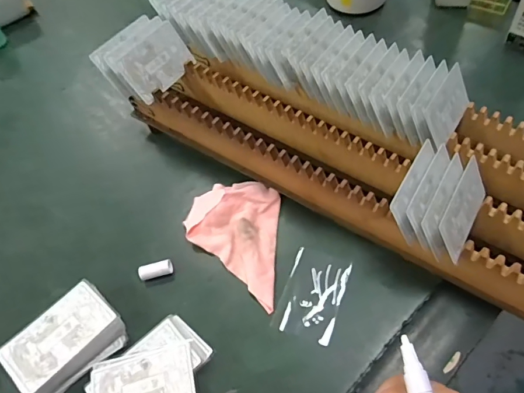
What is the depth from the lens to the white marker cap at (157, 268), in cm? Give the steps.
Opposite edges: (138, 275), (173, 266)
Real size across the view ≈ 3.6 cm
Size in the image = √((173 − 138)² + (275 − 266)²) = 36 px
Focal length ≈ 400 px
Depth = focal length × real size / size in the image = 400 × 3.6 / 36 = 40.0 cm
